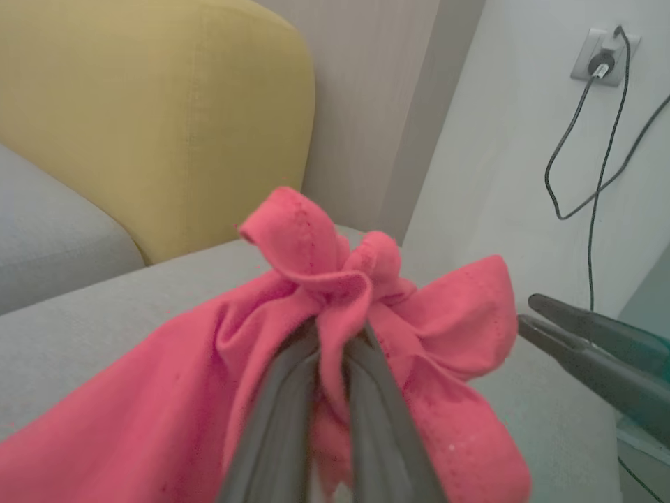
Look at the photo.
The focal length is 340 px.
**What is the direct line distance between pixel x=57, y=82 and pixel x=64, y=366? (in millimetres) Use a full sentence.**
The real-world distance between pixel x=57, y=82 and pixel x=64, y=366 is approximately 610 mm.

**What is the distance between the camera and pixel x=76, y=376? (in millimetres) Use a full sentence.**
Relative to the camera, pixel x=76, y=376 sits at a depth of 234 mm.

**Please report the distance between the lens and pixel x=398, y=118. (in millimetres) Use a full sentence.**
Seen from the camera, pixel x=398, y=118 lies at a depth of 614 mm.

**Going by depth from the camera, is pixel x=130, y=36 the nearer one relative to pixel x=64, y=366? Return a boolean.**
false

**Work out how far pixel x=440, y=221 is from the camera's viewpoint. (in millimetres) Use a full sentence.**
Measured from the camera, pixel x=440, y=221 is 823 mm away.

